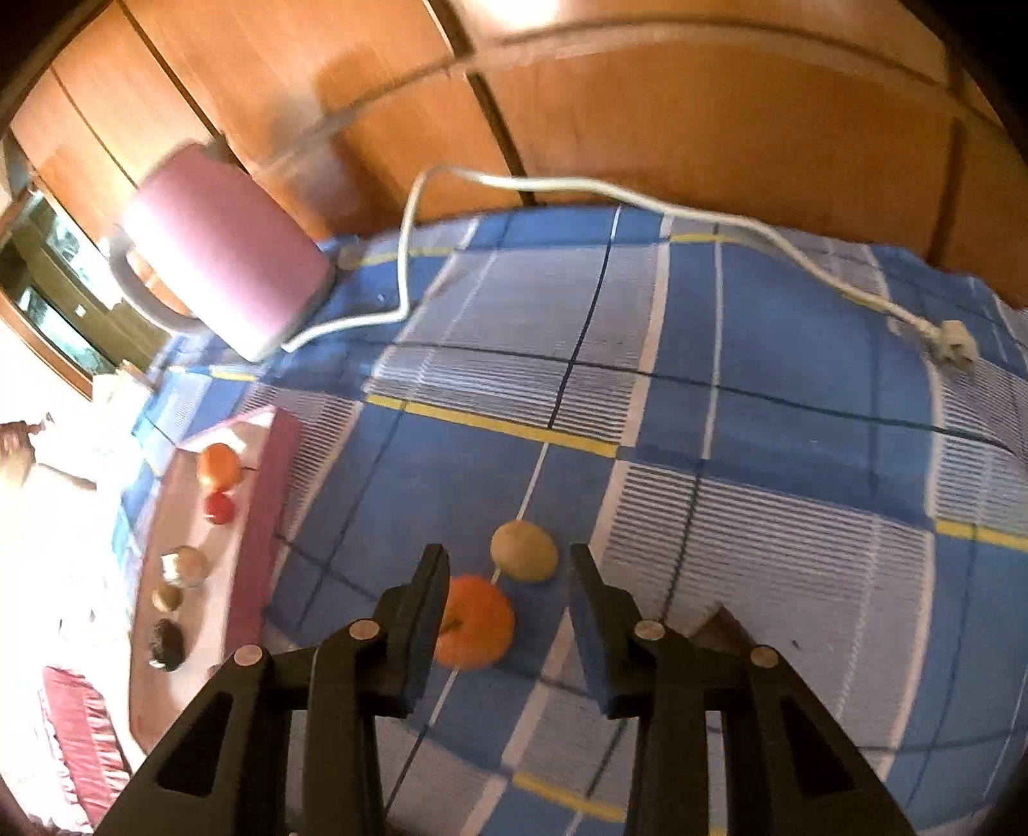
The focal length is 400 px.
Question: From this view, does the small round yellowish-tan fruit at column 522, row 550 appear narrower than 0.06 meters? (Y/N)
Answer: Y.

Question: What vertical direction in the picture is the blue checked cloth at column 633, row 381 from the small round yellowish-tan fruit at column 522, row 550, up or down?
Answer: Up.

